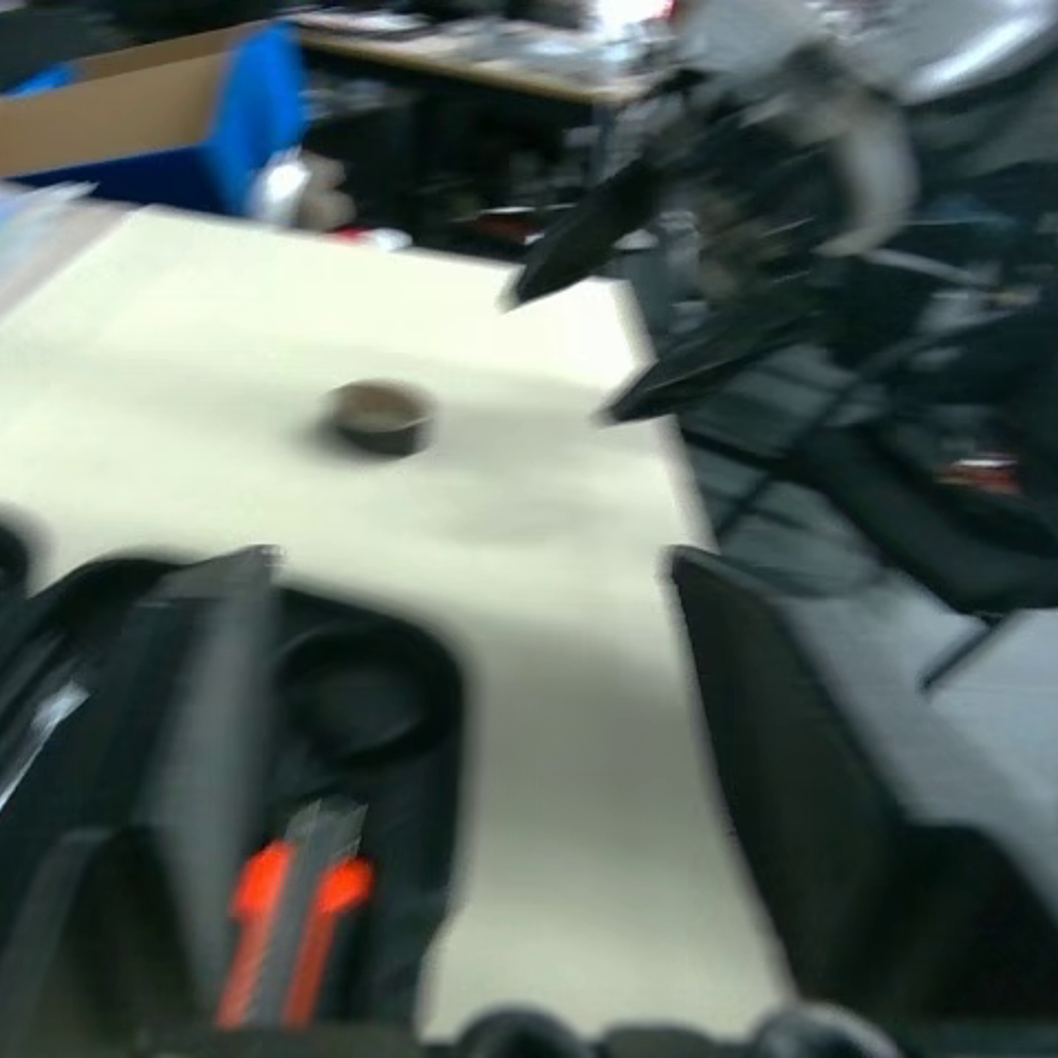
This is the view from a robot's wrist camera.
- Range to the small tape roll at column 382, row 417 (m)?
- I'd say 0.430 m.
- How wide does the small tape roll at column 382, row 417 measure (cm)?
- Just about 4.9 cm.
